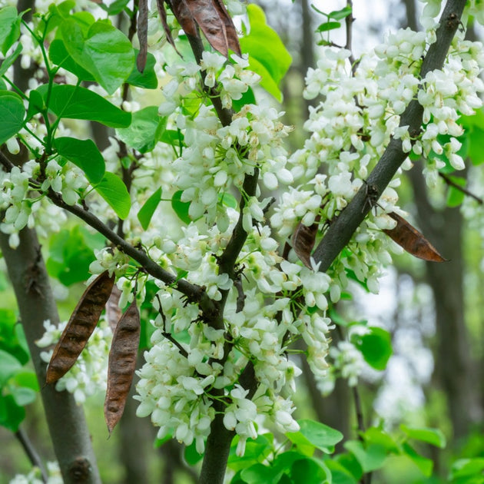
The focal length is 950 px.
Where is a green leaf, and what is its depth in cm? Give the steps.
Position in the image: (84, 105)
Opposite edges: (37, 90), (130, 121)
Size in the image = √((130 - 37)² + (121 - 90)²) = 98 px
Physical size ≈ 5.9 cm
Depth = focal length · physical size / size in the image = 950 · 5.9 / 98 = 57.2 cm
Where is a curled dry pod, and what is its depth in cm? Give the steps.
Position in the image: (121, 365)
Opposite edges: (109, 432), (135, 299)
Size in the image = √((135 - 109)² + (432 - 299)²) = 136 px
Physical size ≈ 8.3 cm
Depth = focal length · physical size / size in the image = 950 · 8.3 / 136 = 58.0 cm
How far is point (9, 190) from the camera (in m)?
0.561
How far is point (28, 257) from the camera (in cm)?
85.4
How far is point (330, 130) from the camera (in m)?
0.654
